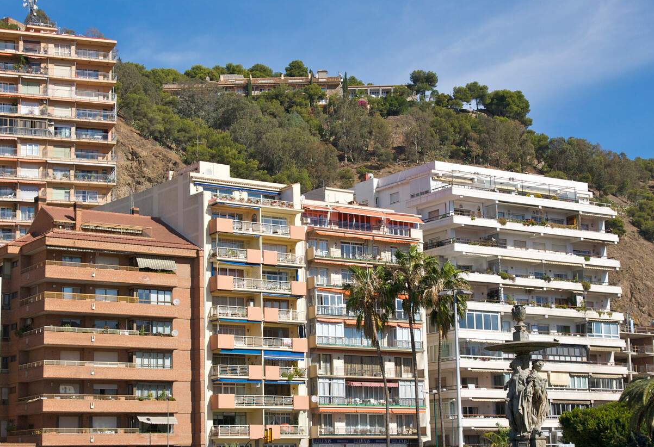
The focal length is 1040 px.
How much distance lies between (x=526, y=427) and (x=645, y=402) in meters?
41.0

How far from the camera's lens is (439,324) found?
77.7 m

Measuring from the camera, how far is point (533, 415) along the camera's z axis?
3716cm

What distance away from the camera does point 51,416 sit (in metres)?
78.6

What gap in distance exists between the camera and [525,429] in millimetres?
36768

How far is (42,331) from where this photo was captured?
7886 centimetres

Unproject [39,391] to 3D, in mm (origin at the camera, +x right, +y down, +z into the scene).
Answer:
(-21821, 12800, 78717)

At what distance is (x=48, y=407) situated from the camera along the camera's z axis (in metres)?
76.7

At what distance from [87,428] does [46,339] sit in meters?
7.62

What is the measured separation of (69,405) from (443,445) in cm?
2798

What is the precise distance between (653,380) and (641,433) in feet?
13.7

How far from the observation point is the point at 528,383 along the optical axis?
37.1 meters

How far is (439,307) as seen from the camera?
252ft

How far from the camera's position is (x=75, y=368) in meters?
78.7

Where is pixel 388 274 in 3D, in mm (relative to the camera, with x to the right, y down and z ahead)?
(4615, 3888, 78943)

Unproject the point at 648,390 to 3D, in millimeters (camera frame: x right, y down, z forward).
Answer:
(22740, 11815, 74274)

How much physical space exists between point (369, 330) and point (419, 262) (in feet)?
21.1
